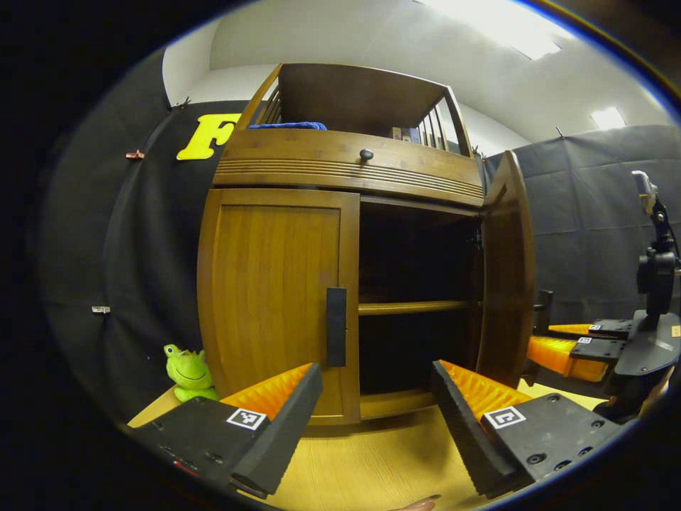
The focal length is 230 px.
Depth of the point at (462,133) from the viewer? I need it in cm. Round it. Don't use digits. forty-seven centimetres
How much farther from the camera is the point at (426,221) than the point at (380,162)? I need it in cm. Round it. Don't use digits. thirteen centimetres
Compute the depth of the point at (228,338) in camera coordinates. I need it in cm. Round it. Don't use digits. thirty-three centimetres
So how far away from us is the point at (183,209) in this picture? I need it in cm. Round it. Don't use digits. seventy-one centimetres
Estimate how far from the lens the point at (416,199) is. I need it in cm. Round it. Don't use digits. forty-two centimetres
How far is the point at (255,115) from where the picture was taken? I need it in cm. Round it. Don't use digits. eighty-three centimetres
